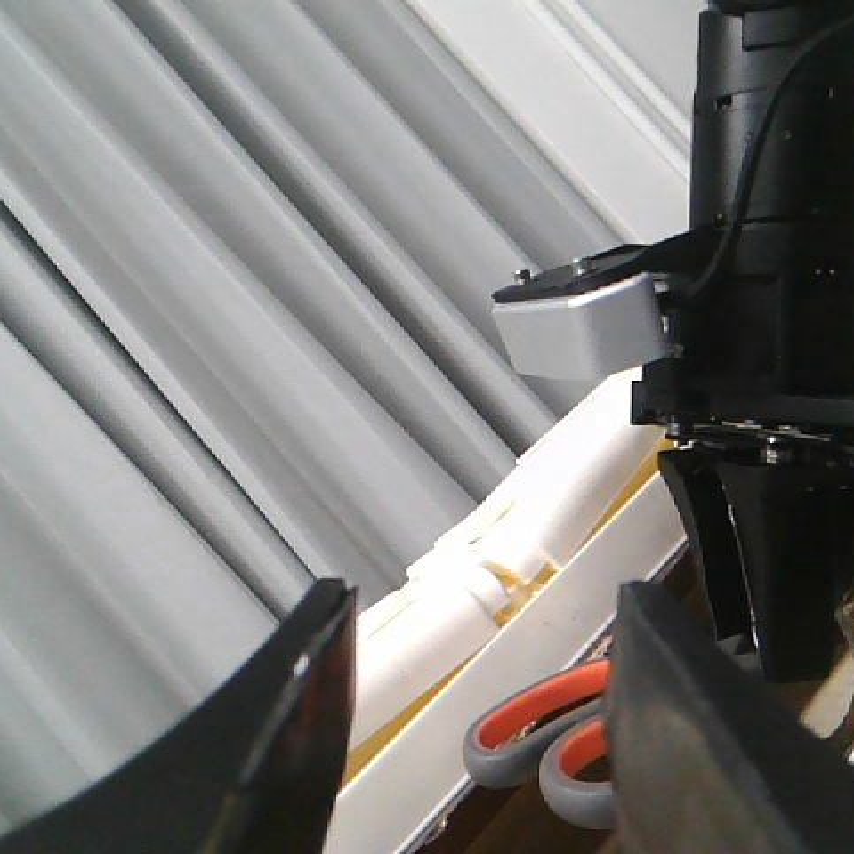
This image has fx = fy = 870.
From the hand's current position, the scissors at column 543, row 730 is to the right.
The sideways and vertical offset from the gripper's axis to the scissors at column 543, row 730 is 0.018m right and 0.102m down.
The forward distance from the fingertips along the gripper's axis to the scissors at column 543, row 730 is 0.099m.
